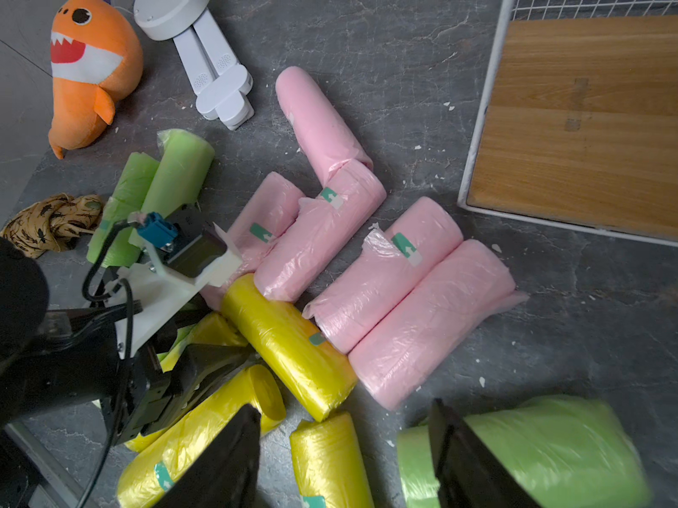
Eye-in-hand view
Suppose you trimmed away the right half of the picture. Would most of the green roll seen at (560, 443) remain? No.
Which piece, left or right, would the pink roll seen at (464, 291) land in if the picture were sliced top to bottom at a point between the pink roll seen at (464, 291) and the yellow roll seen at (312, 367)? Right.
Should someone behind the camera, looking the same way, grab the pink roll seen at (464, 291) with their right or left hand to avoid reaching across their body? Right.
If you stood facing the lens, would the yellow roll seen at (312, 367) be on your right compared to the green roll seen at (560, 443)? Yes.
